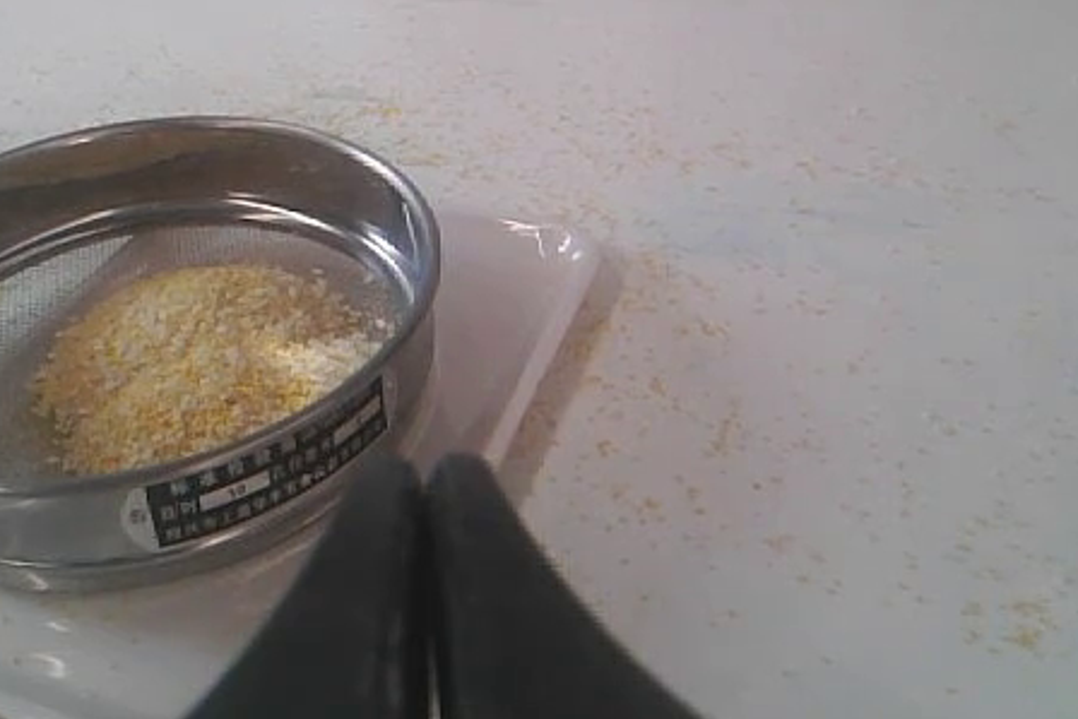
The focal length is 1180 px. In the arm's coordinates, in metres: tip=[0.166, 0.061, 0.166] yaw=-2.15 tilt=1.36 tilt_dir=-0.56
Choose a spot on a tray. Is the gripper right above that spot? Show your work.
Tray: pixel (95, 672)
Spot straight below the gripper: below the image
Offset right in the image ~ -0.098 m
Offset up in the image ~ 0.124 m
Image right, in the arm's axes = (cos(yaw), sin(yaw)) = (cos(-2.15), sin(-2.15)) = (-0.547, -0.837)
Image up, in the arm's axes = (-sin(yaw), cos(yaw)) = (0.837, -0.547)
Move = offset right * image right + offset up * image up = -0.098 * (-0.547, -0.837) + 0.124 * (0.837, -0.547) = (0.157, 0.014) m
Goal = tip + move = (0.166, 0.061) + (0.157, 0.014) = (0.323, 0.075) m
Length of the move = sqrt(0.157**2 + 0.014**2) = 0.158 m
Lined up (within 0.02 m)? 0.158 >= 0.02, so no
